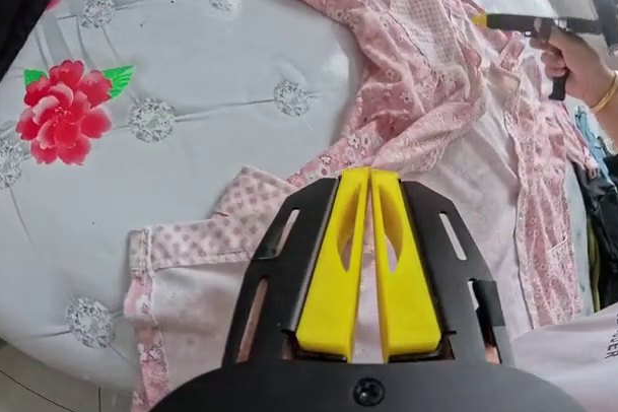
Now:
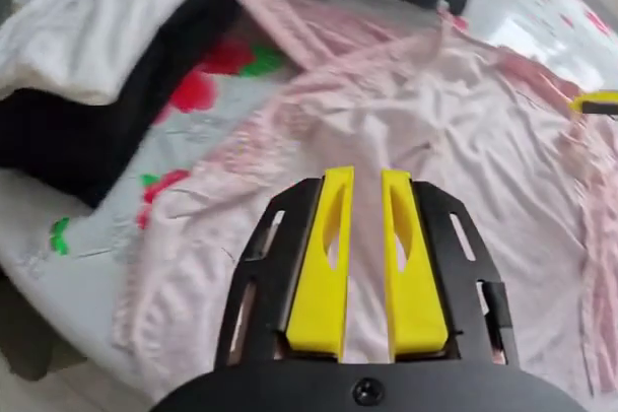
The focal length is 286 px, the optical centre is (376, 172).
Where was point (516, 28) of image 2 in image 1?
out of view
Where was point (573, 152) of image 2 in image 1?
[504, 84]
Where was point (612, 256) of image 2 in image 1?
[540, 189]
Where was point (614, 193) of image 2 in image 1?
[540, 130]
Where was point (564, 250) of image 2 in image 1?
[499, 177]
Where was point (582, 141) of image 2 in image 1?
[511, 74]
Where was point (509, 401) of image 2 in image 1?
on the gripper
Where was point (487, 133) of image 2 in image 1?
[425, 47]
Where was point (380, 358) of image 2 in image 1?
hidden
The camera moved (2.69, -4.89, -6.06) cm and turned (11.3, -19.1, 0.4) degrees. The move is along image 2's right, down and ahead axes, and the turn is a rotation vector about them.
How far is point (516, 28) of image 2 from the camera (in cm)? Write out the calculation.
In image 1: out of view, so can't triangulate
Depth ≈ 74.5 cm
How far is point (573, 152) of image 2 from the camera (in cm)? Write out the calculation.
In image 1: (504, 84)
Lens distortion: too large to triangulate
Depth ≈ 54.6 cm
